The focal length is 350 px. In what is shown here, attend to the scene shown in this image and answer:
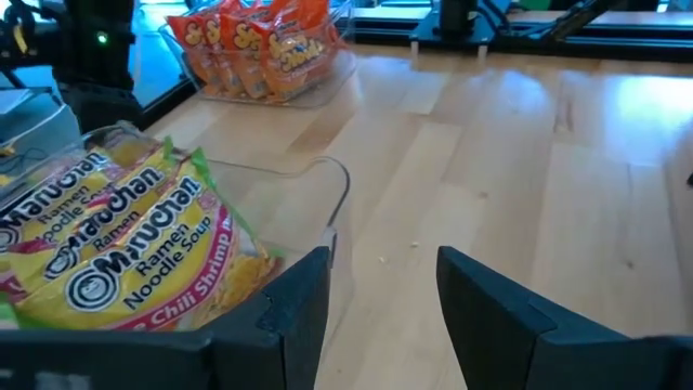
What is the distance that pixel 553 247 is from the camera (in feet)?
0.934

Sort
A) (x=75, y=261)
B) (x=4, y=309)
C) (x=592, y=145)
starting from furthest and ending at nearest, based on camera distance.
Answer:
(x=592, y=145)
(x=75, y=261)
(x=4, y=309)

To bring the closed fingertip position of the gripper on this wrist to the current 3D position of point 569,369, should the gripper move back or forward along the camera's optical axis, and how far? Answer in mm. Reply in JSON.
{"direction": "back", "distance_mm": 59}

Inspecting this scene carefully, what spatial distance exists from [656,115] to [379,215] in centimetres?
33.5

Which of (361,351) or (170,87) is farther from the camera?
(170,87)

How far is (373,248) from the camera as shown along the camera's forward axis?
308mm

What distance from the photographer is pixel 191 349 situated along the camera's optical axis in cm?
3.5

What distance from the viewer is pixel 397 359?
0.239 metres

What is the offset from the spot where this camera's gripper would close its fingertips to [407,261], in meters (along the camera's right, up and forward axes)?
(0.039, -0.034, 0.185)

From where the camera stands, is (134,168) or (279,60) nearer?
(134,168)

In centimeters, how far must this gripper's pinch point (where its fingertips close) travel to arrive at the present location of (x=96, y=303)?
16.5

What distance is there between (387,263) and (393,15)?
0.526 meters

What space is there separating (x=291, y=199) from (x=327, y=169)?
5.6 centimetres

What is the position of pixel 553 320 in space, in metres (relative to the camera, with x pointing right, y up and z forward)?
(0.037, -0.022, 0.062)

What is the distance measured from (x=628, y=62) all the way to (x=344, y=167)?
419 millimetres

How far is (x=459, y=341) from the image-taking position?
0.088m

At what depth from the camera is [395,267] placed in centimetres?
29.2

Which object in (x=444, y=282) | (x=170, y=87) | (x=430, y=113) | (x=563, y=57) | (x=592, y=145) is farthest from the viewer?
(x=170, y=87)

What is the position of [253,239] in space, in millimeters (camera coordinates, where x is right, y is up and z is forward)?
(-74, -32, 272)

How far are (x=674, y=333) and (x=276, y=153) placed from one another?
390 millimetres

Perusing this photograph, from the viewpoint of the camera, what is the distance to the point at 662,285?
0.252 m

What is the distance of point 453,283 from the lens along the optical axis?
0.091 metres

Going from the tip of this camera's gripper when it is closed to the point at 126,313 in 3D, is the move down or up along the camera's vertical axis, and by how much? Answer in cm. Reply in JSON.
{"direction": "down", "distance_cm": 4.3}

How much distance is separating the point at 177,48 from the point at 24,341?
1.990 ft

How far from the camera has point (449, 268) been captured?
0.093 meters

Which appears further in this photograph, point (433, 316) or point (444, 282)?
point (433, 316)

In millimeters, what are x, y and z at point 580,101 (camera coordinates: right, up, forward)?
(281, 118, 422)
